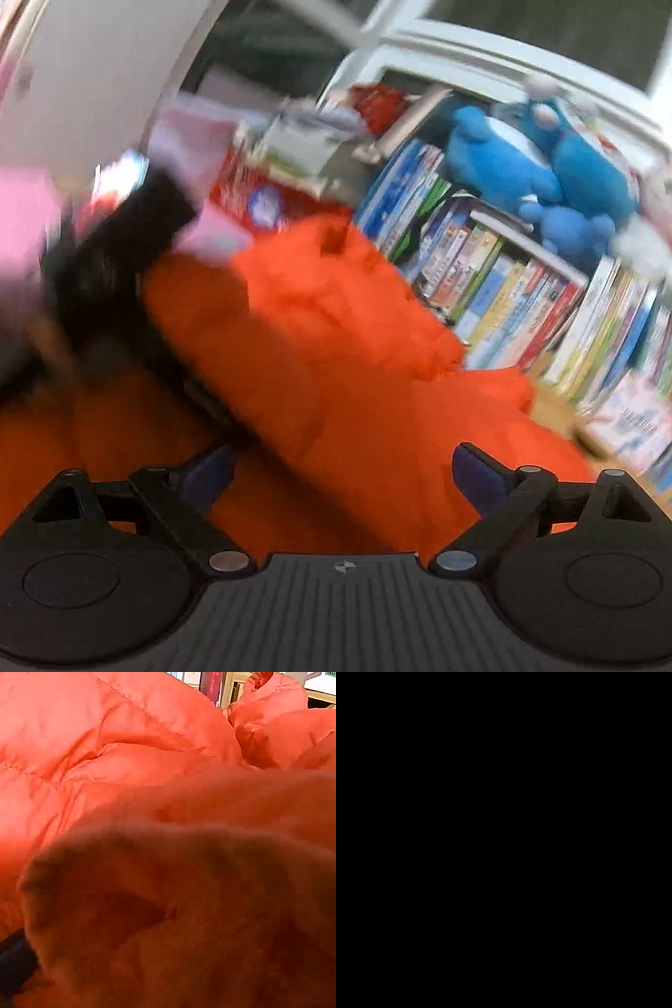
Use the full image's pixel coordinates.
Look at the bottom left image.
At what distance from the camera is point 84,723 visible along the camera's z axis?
0.144 m

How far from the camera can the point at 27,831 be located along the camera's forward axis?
128 millimetres

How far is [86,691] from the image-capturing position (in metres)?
0.151

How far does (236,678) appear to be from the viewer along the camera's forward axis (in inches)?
16.59

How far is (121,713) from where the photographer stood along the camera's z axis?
0.508 feet

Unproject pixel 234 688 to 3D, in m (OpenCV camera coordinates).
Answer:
(0.085, -0.191, 0.425)

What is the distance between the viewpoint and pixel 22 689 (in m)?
0.142

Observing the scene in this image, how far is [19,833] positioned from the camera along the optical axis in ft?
0.417

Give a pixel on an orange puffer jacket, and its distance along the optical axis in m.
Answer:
(61,766), 0.140 m

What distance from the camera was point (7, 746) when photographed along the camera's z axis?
0.133 meters
